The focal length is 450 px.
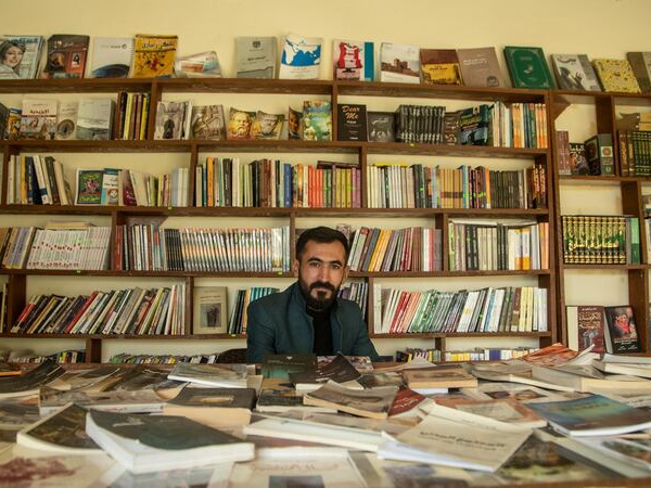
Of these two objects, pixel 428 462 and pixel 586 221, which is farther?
pixel 586 221

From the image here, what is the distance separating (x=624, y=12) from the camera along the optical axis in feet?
10.9

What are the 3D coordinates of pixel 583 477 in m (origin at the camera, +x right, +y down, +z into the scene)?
(0.37, 0.34, 0.67)

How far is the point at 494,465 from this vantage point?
2.24ft

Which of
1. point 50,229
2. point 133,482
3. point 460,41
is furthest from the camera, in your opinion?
point 460,41

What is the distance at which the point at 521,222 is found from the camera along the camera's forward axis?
3059mm

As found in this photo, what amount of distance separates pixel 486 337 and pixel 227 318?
1.69 meters

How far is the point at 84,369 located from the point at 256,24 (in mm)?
2493

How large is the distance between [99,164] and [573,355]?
2787mm

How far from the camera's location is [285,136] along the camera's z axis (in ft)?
9.55

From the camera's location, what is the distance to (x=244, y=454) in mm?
705

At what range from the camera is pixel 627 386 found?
1194mm

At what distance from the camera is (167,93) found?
2912 mm

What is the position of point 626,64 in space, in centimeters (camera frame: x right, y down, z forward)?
(206, -123, 320)

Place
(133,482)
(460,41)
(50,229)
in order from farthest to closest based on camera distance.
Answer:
(460,41) > (50,229) > (133,482)

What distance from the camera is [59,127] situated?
282cm

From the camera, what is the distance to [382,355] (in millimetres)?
2891

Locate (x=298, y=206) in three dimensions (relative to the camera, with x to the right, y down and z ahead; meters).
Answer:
(-0.16, -0.22, 2.70)

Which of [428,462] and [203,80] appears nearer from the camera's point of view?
[428,462]

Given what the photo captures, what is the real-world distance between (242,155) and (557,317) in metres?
2.21

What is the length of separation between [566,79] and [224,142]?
2312mm

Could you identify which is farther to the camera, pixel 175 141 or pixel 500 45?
pixel 500 45

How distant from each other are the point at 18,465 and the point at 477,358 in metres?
2.61
